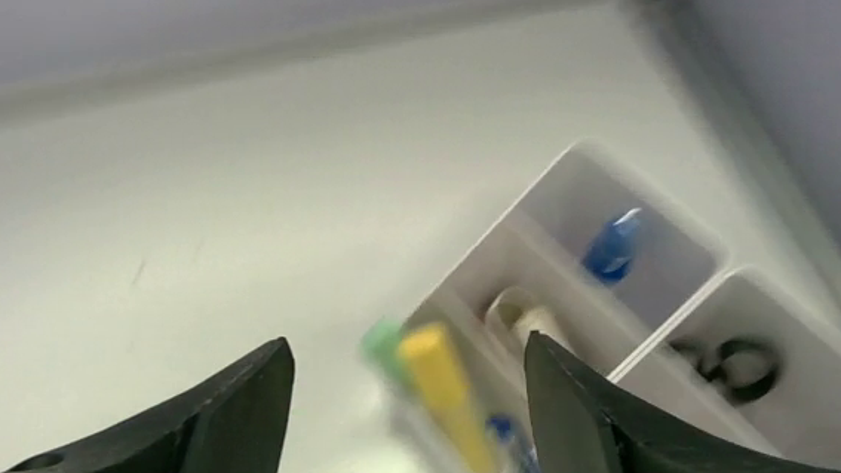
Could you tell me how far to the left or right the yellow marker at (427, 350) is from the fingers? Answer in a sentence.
The lateral shift required before the jaws line up with the yellow marker at (427, 350) is 0.5 cm right.
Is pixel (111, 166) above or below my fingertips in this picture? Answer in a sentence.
Pixel (111, 166) appears above the fingertips in the picture.
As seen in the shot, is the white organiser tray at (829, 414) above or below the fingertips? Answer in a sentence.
The white organiser tray at (829, 414) appears below the fingertips in the shot.
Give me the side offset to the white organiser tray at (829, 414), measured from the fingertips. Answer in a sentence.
Measured sideways from the fingers, the position of the white organiser tray at (829, 414) is 18.2 cm right.
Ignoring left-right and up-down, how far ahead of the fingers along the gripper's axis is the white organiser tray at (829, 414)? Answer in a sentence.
Moving straight along its axis, the tool tip reaches the level of the white organiser tray at (829, 414) after 3.5 cm.
